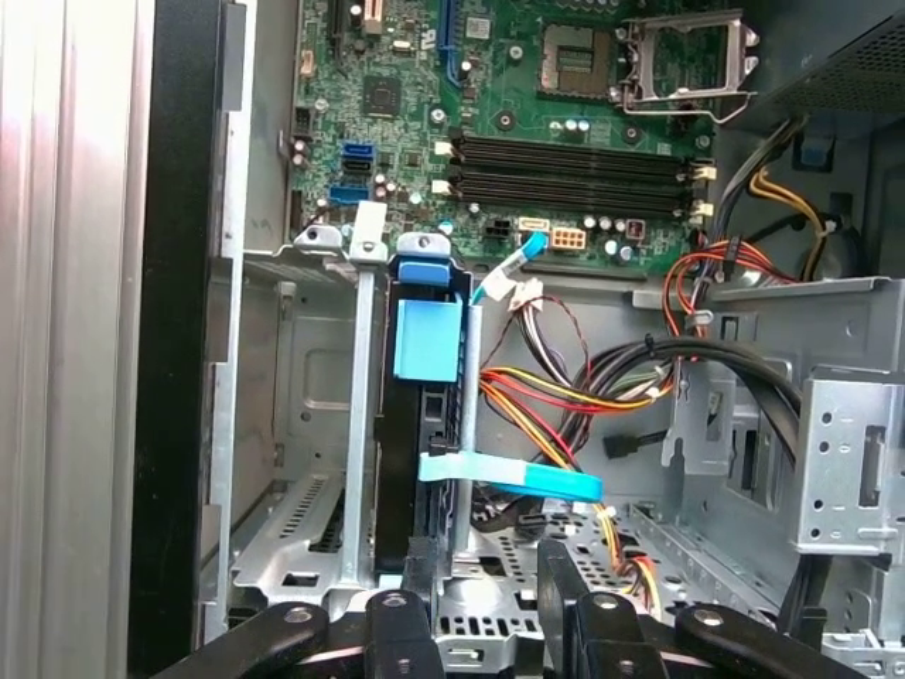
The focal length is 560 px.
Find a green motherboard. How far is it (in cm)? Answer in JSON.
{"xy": [426, 74], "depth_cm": 31.9}
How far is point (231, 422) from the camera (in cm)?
17.3
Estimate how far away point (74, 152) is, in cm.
32.5
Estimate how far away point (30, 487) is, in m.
0.33
